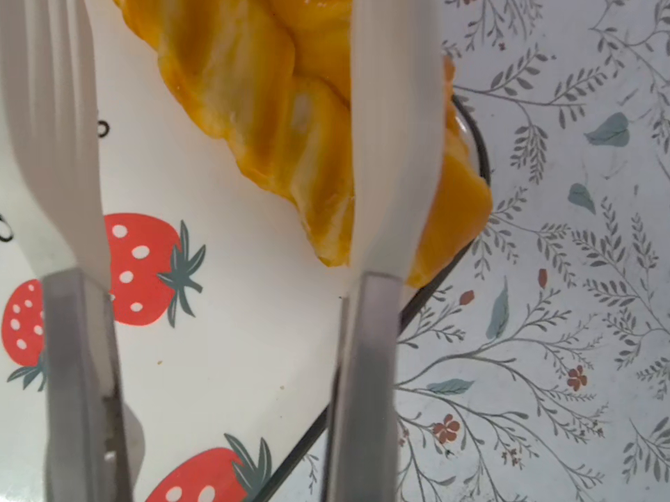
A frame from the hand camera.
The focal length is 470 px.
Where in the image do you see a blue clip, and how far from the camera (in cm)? Not in the image
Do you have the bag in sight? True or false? False
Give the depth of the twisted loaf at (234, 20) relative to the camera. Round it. 17cm
